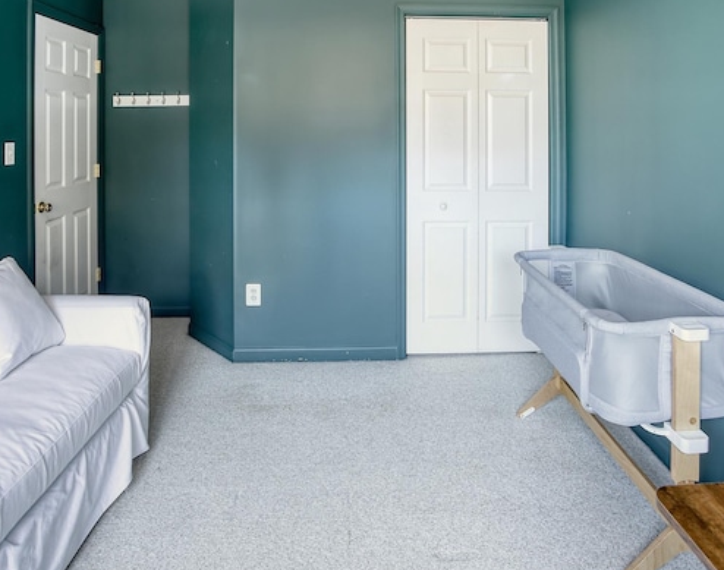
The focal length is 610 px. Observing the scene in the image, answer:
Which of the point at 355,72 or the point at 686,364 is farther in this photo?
the point at 355,72

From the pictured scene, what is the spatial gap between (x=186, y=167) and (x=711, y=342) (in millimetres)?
3649

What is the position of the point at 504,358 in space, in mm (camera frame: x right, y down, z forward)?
(865, 441, 3693)

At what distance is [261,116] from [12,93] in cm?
130

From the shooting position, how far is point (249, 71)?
3467 mm

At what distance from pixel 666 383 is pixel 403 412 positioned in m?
1.41

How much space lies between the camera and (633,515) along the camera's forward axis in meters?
2.05

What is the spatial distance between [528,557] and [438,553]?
264mm

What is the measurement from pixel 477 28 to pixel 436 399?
84.2 inches

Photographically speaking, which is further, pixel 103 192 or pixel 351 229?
pixel 103 192

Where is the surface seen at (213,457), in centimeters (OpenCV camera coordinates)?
(-59, 69, 248)

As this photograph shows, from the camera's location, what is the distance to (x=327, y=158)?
3.54 m

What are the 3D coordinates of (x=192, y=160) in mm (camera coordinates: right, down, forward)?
(-1094, -807, 3929)

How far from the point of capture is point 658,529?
198 centimetres

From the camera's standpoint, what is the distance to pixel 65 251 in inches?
154

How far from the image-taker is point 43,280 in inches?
145

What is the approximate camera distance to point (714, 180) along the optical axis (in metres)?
2.15

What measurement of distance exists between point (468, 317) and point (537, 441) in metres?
1.22

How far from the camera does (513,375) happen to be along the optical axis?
340 centimetres

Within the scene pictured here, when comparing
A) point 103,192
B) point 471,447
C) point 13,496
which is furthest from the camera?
point 103,192

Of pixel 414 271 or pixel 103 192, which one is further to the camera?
pixel 103 192

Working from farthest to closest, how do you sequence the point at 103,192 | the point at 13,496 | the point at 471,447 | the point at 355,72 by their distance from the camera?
the point at 103,192
the point at 355,72
the point at 471,447
the point at 13,496

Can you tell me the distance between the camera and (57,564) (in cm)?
170
